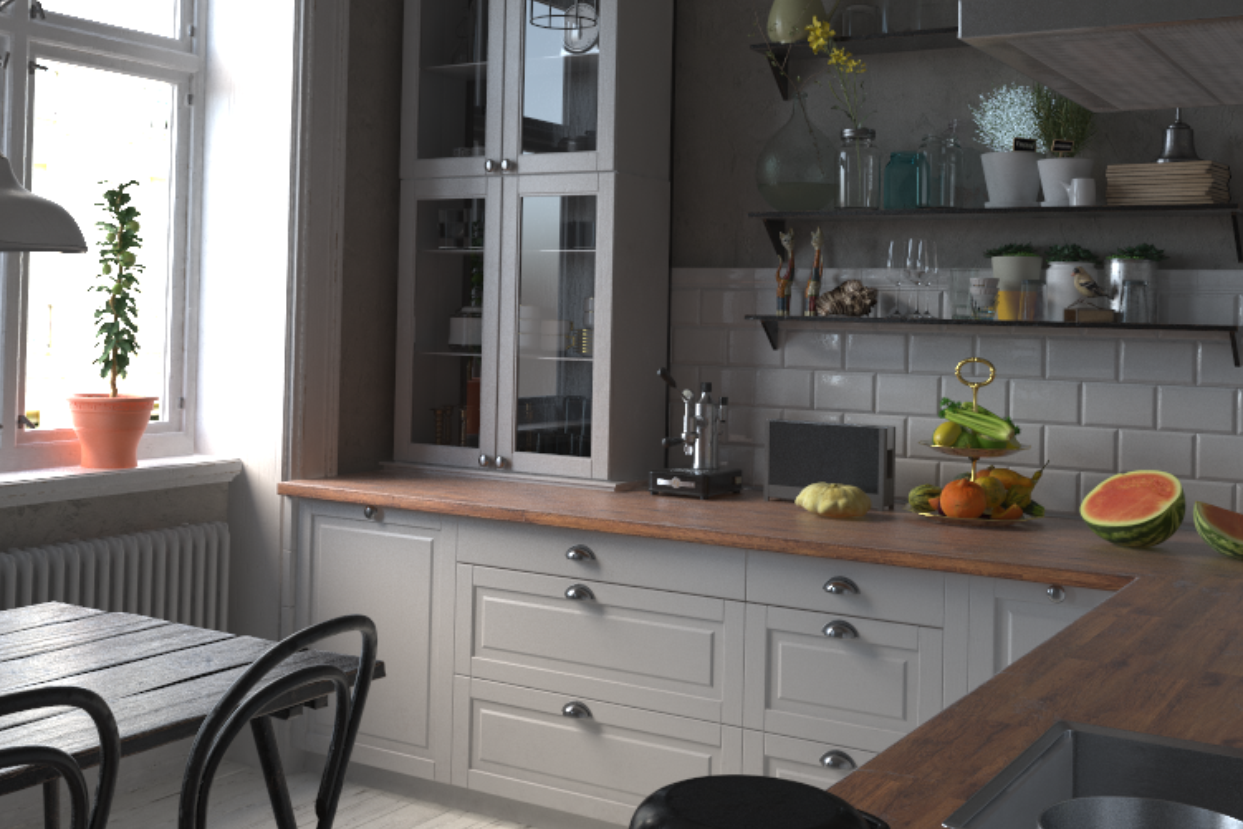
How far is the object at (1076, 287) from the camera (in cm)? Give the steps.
Edge pixels: (1061, 244), (1061, 317)
Real size ≈ 19.6 cm
Apparent size = 317 - 244 = 73 px
Focal length ≈ 1470 px
Depth = focal length × real size / apparent size = 1470 × 19.6 / 73 = 394.7 cm
